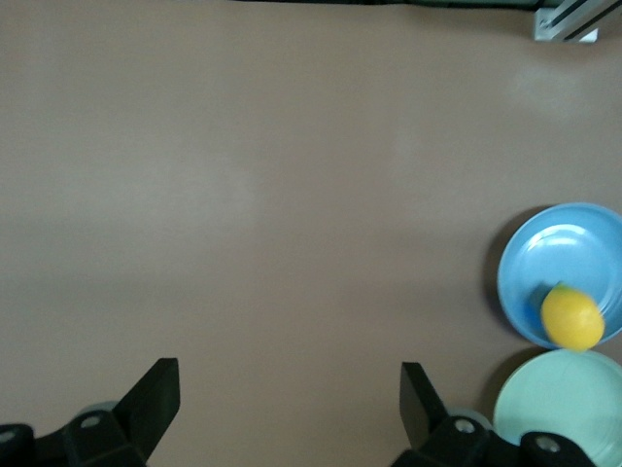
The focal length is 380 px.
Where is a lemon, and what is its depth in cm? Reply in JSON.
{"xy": [570, 317], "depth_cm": 47.0}
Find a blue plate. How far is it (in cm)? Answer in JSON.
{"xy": [544, 254], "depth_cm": 51.7}
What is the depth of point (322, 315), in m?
0.536
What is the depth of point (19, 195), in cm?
53.1
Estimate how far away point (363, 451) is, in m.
0.548
